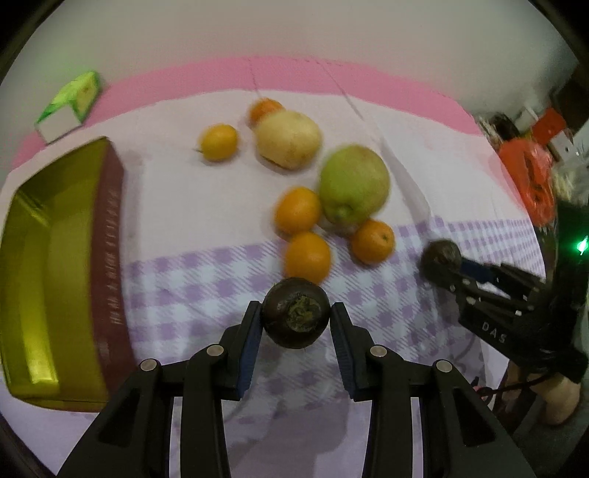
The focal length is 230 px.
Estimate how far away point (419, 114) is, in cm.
34.2
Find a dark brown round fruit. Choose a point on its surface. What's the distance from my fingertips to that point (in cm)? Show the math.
Where the fingertips would meet: at (295, 307), depth ≈ 13.1 cm
Dark brown round fruit: at (295, 307), depth ≈ 10.7 cm
Forward = object depth − fingertip depth = 10.7 − 13.1 = -2.4 cm
Right of the fingertips ≈ 0.0 cm
Down from the fingertips ≈ -0.6 cm
Total distance = √(forward² + right² + down²) = √((-2.4)² + 0.0² + (-0.6)²) = 2.5 cm
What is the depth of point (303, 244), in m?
0.153
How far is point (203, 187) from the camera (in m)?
0.189
